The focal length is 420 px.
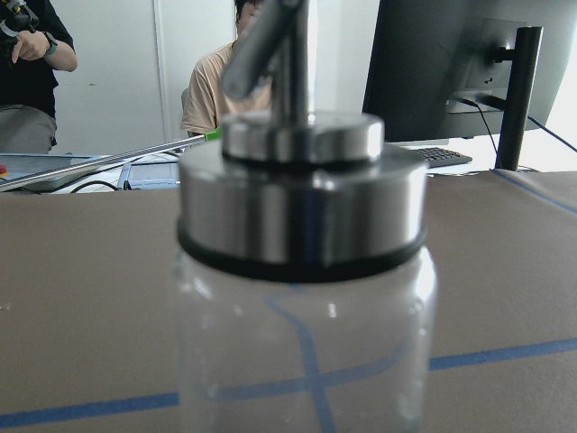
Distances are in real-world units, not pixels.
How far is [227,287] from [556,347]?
275 mm

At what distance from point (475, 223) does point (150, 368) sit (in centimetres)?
40.0

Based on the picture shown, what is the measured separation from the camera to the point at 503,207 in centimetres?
55.2

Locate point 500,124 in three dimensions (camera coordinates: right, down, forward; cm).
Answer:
(43.9, -18.7, 86.5)

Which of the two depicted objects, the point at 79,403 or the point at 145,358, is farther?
the point at 145,358

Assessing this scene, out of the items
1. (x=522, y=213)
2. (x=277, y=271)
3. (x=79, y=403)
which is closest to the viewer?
(x=277, y=271)

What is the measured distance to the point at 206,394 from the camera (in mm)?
127

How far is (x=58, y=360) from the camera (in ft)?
0.878

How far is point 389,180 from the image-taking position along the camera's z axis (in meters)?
0.123

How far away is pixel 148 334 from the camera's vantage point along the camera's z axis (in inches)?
11.59

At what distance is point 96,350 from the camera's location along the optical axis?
0.910ft

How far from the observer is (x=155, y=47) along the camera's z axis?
2.240 m

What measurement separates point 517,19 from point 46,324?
873 mm

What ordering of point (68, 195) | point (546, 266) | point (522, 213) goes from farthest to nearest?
1. point (68, 195)
2. point (522, 213)
3. point (546, 266)

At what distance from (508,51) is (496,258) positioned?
1.718 ft

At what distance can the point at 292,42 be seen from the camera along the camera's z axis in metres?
0.101

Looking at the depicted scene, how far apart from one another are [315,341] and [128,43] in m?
2.449

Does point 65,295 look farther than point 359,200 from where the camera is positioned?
Yes

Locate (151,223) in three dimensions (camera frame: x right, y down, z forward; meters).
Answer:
(-0.160, 0.009, 0.484)

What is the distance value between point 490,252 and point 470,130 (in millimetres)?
494

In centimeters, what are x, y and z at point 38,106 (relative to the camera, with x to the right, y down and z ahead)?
(-90.4, -39.0, 149.7)

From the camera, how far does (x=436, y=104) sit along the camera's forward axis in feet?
2.540

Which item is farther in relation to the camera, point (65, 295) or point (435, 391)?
point (65, 295)
